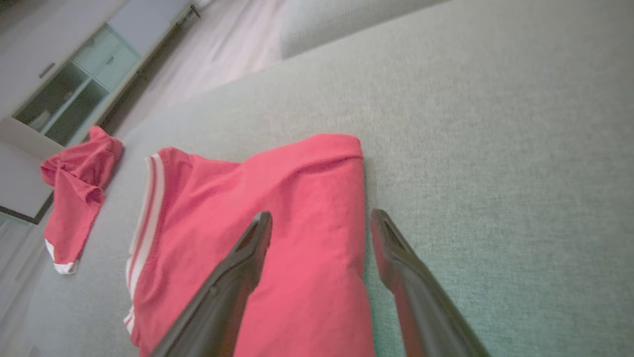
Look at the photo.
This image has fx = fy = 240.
[request] How far into the scene is the surface at (440, 78), counting from the camera, in centimeters? No need to be exact. Number only.
[reply] 22
[request] What is the depth value of the surface at (305, 222), in centimeters? No need to be exact. Number only.
[reply] 17
[request] distance from camera to the surface at (569, 37), in centimeters? No need to be exact. Number only.
[reply] 19
[request] Less than 12 centimeters between the lens and the surface at (238, 254)?
[reply] yes
[request] How far back from the lens is the surface at (168, 16), in centimeters? No need to be exact. Number only.
[reply] 226
[request] depth check: the surface at (166, 40) vs the surface at (540, 23), which is farther
[reply] surface at (166, 40)
